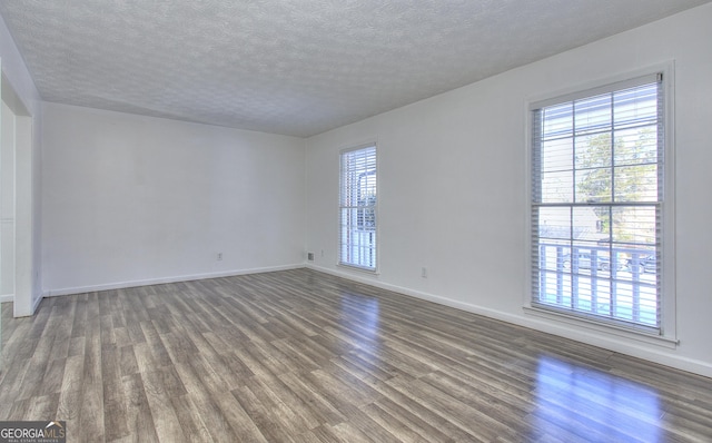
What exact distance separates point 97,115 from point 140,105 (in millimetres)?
789

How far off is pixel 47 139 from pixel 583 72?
6.40 metres

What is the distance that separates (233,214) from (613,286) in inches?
218

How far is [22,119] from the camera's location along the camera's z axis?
3.90 m

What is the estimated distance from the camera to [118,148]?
16.9 ft

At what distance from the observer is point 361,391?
7.52 ft

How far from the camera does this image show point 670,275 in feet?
8.68

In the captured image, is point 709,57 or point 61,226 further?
point 61,226

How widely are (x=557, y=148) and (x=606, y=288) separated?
1.34 meters

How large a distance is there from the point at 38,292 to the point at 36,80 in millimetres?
2583

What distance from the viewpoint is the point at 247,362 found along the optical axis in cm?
273

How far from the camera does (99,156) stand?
5027 mm

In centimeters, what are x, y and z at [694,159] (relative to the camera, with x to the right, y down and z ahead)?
(249, -45, 254)

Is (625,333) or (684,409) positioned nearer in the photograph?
(684,409)

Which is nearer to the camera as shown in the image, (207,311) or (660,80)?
(660,80)

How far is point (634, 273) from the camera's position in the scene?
9.32 feet

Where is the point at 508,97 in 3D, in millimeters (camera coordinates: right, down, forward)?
(1613, -1308, 3645)

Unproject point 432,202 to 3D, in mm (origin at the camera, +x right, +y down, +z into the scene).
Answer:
(993, -254, 4504)

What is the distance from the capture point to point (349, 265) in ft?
19.6

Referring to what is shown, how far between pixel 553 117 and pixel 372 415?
10.1ft

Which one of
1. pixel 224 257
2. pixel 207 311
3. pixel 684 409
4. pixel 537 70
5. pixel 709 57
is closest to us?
pixel 684 409

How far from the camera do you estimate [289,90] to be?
4.21 m

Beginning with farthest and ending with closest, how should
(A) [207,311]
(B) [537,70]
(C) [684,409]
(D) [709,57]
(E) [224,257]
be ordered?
(E) [224,257]
(A) [207,311]
(B) [537,70]
(D) [709,57]
(C) [684,409]
